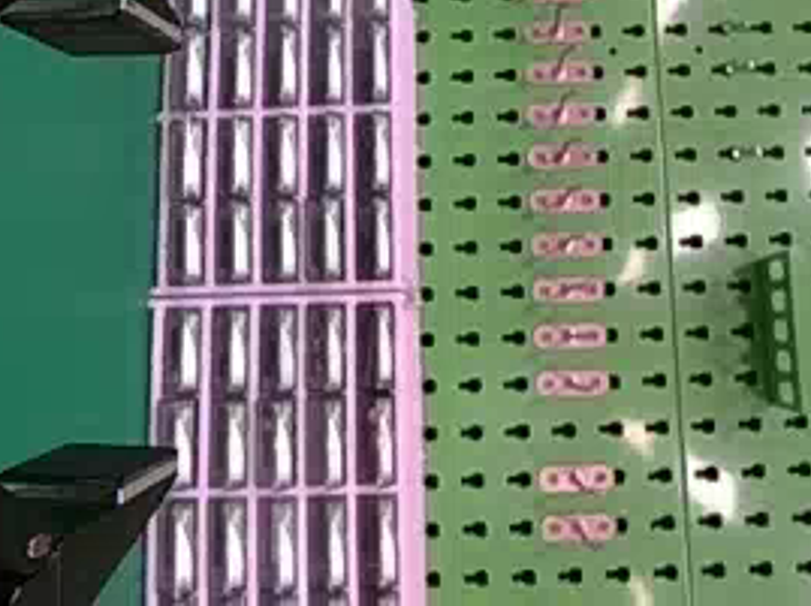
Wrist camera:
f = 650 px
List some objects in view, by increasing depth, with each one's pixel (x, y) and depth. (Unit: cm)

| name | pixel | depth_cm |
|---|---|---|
| pink pegboard hook | [583, 529] | 67.9 |
| pink pegboard hook | [559, 477] | 68.8 |
| pink pegboard hook | [550, 384] | 70.3 |
| pink pegboard hook | [553, 336] | 71.0 |
| pink pegboard hook | [571, 290] | 71.6 |
| pink pegboard hook | [550, 245] | 72.3 |
| pink pegboard hook | [568, 200] | 73.0 |
| pink pegboard hook | [568, 155] | 73.7 |
| pink pegboard hook | [565, 113] | 74.3 |
| pink pegboard hook | [562, 70] | 75.0 |
| pink pegboard hook | [556, 31] | 75.7 |

